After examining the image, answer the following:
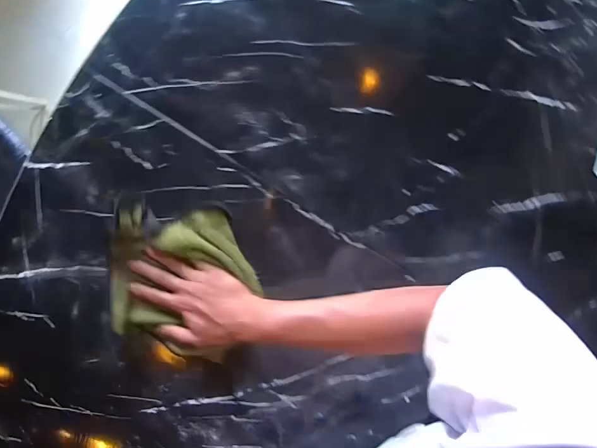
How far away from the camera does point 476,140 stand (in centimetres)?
54.5

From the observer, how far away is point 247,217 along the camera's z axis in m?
0.534

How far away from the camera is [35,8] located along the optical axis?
1.269 m

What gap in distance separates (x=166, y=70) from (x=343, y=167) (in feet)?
0.960

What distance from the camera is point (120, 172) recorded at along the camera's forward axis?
524 millimetres

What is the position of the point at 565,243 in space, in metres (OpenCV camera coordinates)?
(0.461, 0.037, 0.560)

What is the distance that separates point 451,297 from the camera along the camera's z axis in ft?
1.070

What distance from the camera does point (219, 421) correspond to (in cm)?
54.8

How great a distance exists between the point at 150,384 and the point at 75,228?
0.266m

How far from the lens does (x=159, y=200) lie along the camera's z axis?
1.698 feet

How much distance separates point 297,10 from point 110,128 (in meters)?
0.329

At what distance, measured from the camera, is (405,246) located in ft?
1.796

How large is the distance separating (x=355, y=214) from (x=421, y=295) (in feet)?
0.472

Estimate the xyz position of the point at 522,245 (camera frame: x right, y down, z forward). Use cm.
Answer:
(35.9, 3.7, 55.3)

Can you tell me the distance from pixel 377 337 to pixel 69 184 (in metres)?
0.491

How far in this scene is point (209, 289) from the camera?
50.7cm

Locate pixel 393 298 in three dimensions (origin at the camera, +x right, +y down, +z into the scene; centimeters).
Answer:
(11.8, 9.2, 47.0)

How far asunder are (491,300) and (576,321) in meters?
0.460
